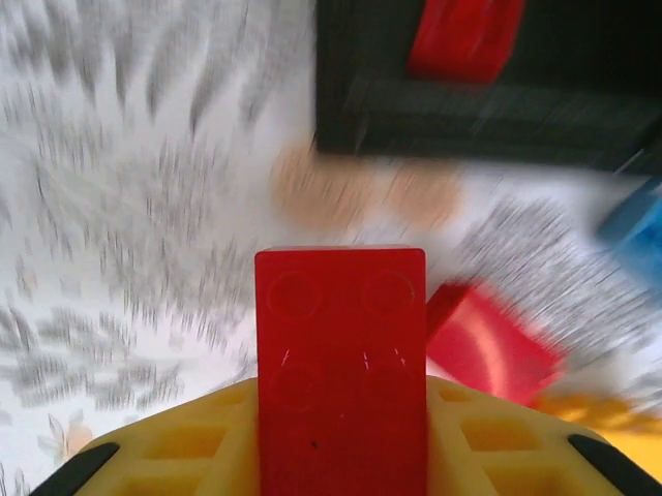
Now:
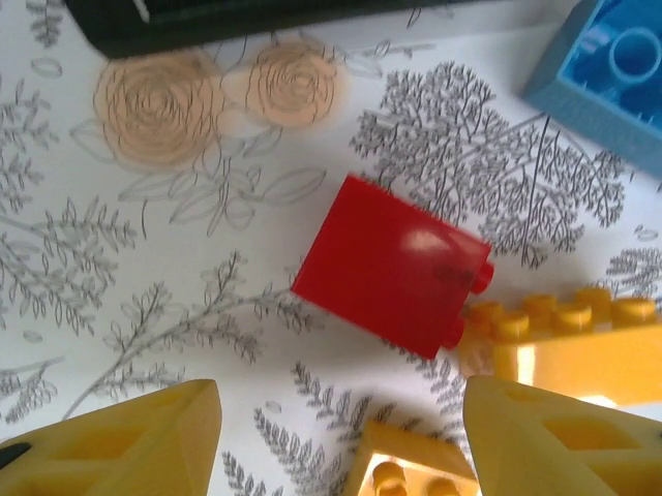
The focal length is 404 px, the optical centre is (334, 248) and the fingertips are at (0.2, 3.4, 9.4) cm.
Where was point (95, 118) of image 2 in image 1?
[269, 183]
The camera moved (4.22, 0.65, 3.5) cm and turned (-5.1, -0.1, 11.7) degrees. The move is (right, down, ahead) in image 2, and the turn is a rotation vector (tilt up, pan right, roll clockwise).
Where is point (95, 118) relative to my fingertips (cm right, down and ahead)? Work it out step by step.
Same point in image 1: (269, 183)
Lens distortion: small
Without the rotation = (269, 183) rotated by (5.1, 0.1, -11.7) degrees = (253, 161)
Shift in x = 253 − 95 = 158 px
Pixels from centre = 253 − 334 = -81 px
Depth = (focal length × move right − pixels from centre × move ahead) ÷ shift = (404 × 4.22 − (-81) × 3.5) ÷ 158 = (1704.88 − (-283.5)) ÷ 158 = 1988.38 ÷ 158 = 12.6 cm
Right of the camera = (x − centre x) × depth ÷ focal length = (95 − 334) × 12.6 ÷ 404 = -7.5 cm
Down from the camera = (y − centre y) × depth ÷ focal length = (118 − 248) × 12.6 ÷ 404 = -4.1 cm
From the fingertips = (right, down, depth) − fingertips = (-7.5, -4.1, 12.6) − (0.2, 3.4, 9.4) = (-7.7, -7.5, 3.2) cm
Between the fingers? no
